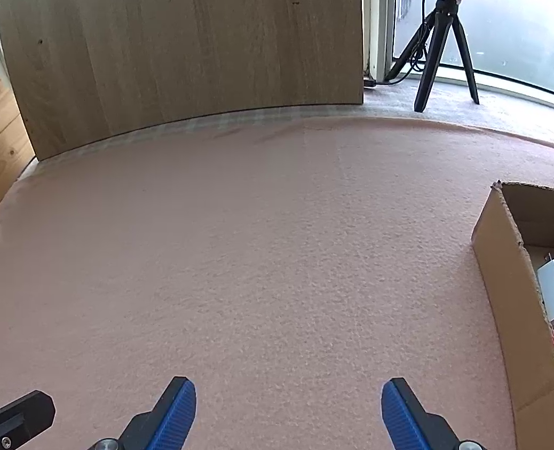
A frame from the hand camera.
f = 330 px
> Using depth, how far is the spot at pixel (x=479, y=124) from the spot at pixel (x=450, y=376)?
about 38.3 centimeters
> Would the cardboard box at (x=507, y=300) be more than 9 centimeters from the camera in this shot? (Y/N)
Y
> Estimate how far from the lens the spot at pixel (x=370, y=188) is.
about 30.3 centimeters
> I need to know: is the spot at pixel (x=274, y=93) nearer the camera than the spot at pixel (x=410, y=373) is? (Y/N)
N
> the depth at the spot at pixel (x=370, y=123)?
about 38.6 centimeters
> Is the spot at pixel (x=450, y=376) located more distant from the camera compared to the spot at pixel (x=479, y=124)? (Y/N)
N
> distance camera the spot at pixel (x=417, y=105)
about 41.9 centimeters
